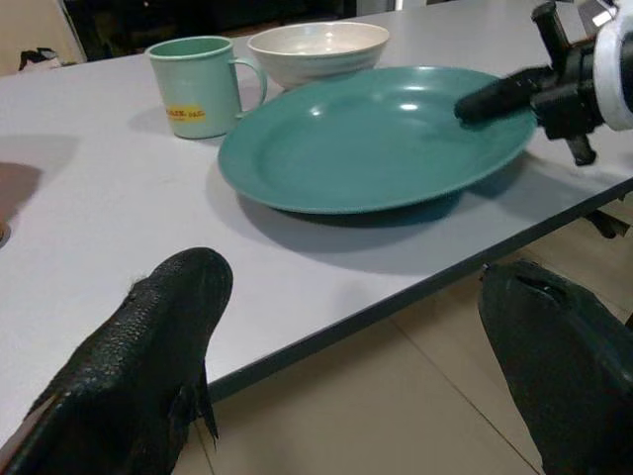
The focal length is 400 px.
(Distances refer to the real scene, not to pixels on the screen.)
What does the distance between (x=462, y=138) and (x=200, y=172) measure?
0.213 meters

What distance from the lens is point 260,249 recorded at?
0.833 ft

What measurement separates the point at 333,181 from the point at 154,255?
0.135m

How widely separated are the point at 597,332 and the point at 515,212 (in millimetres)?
222

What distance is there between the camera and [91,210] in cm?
30.4

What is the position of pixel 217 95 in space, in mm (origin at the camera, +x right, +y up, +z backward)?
(-94, 133, -370)

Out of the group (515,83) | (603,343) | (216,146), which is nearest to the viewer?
(603,343)

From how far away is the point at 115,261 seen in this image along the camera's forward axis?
0.256m

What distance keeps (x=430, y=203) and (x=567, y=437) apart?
22.2 cm

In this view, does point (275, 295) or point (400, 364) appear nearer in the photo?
point (275, 295)

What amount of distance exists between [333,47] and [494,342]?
18.96 inches

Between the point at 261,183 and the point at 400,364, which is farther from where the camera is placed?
the point at 400,364

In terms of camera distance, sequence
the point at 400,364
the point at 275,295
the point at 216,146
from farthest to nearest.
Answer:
the point at 400,364, the point at 216,146, the point at 275,295

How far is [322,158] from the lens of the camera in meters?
0.331

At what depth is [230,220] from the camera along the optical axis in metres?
0.280

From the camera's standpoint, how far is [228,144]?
31.8 cm

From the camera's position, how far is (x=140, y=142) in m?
0.391

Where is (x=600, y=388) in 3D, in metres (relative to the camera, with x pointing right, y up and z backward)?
(0.043, -0.022, -0.061)

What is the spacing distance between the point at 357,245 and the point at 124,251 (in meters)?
0.151

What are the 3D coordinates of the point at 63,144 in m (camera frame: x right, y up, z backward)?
(-0.254, 0.095, -0.401)

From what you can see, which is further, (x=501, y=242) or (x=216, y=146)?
(x=216, y=146)

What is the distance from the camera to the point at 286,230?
0.267 m

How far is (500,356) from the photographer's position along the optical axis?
0.301 feet
